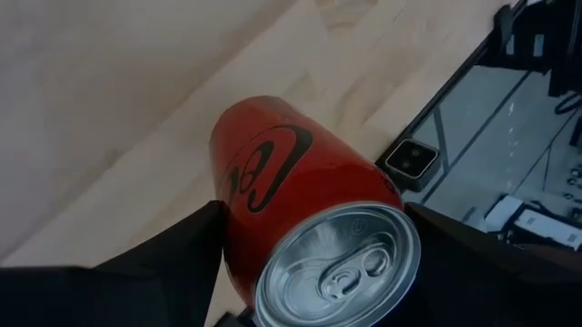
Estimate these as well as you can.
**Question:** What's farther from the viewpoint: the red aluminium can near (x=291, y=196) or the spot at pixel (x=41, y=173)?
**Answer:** The spot at pixel (x=41, y=173) is further away.

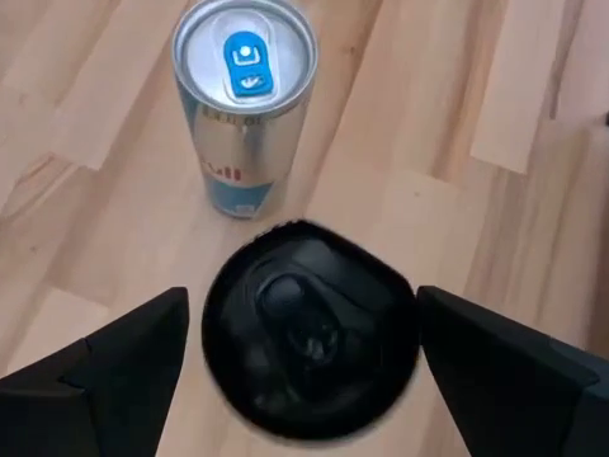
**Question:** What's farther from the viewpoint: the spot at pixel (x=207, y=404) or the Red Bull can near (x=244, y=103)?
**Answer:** The spot at pixel (x=207, y=404) is further away.

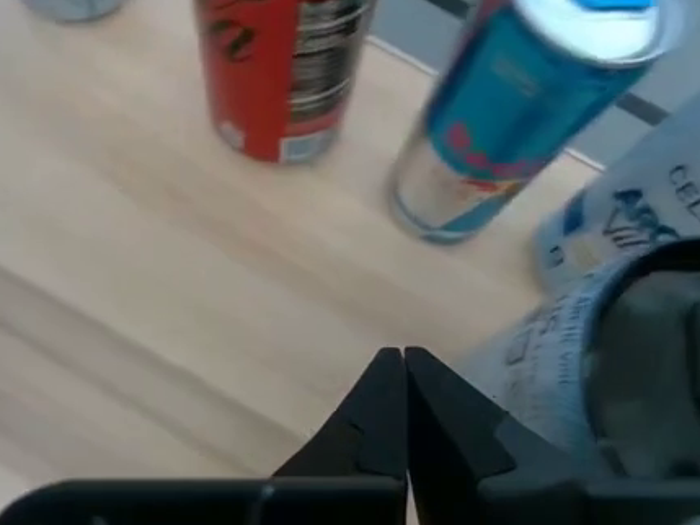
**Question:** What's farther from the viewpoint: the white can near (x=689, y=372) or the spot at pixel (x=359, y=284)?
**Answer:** The spot at pixel (x=359, y=284) is further away.

